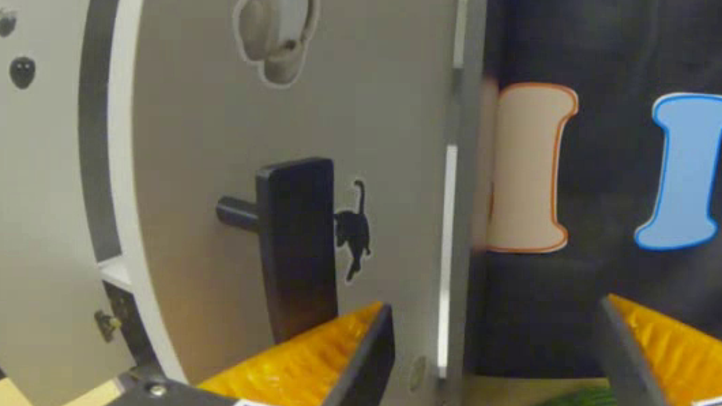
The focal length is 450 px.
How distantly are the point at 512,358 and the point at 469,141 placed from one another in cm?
66.7

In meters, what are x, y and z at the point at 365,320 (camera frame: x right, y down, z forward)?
(0.000, 0.045, 0.144)

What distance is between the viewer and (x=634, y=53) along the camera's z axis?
1.782 ft

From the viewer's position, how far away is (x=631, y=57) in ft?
1.795

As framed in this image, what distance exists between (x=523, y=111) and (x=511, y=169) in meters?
0.111

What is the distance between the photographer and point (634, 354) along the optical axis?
96mm

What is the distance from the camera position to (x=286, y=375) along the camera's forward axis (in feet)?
0.357

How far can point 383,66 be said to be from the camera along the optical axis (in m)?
0.223

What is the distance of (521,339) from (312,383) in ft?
2.576

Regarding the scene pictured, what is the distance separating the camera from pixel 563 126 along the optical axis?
62.1 centimetres

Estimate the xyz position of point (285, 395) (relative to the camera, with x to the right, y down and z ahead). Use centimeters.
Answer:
(-2.2, 5.4, 9.9)

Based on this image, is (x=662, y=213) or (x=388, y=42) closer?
(x=388, y=42)

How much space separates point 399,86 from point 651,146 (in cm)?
55.9

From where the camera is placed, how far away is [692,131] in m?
0.551

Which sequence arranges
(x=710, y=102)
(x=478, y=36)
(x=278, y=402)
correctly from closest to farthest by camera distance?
(x=278, y=402), (x=478, y=36), (x=710, y=102)

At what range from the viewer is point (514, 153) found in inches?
26.01

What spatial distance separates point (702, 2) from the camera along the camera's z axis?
46.9 cm

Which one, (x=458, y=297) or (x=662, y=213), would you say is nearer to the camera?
(x=458, y=297)

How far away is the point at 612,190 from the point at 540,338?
1.191 feet

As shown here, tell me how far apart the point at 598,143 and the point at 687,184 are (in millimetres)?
187

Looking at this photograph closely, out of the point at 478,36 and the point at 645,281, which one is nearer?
the point at 478,36

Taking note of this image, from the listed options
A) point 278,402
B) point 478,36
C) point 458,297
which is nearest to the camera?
point 278,402

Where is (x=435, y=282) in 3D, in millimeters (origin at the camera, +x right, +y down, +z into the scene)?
(58, 76, 356)
